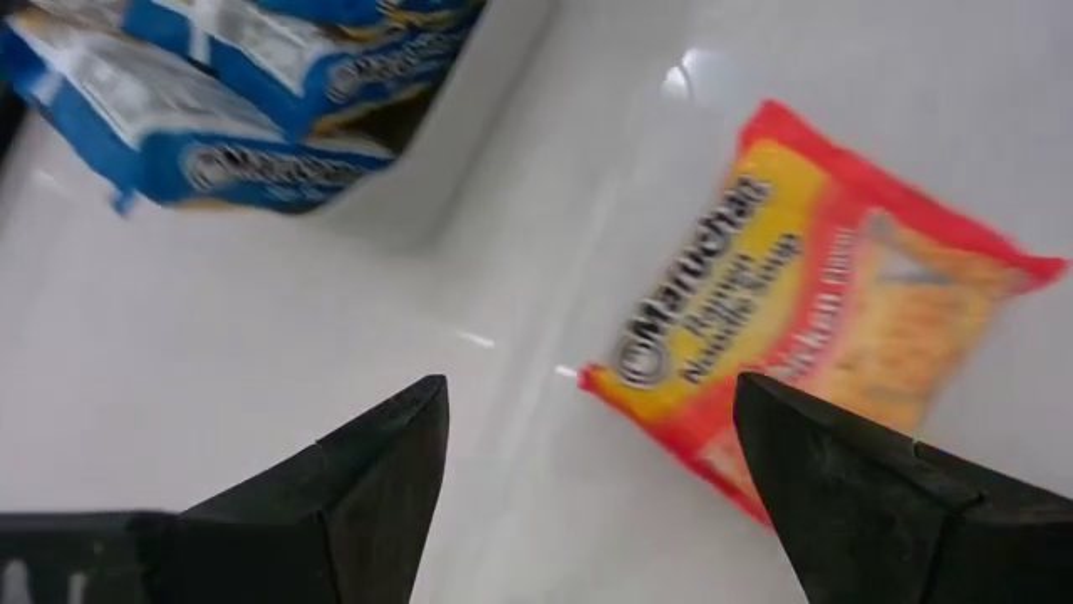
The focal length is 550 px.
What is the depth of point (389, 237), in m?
0.244
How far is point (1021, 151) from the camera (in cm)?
22.4
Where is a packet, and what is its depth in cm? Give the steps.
Pixel: (835, 286)
Endpoints: (688, 241), (930, 402)
Size in pixels = √((930 - 688)² + (402 - 241)²) = 291 px
Actual size ≈ 10.1 cm
Distance from the camera = focal length × actual size / size in pixels = 550 × 10.1 / 291 = 19.1 cm
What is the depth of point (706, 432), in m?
0.203
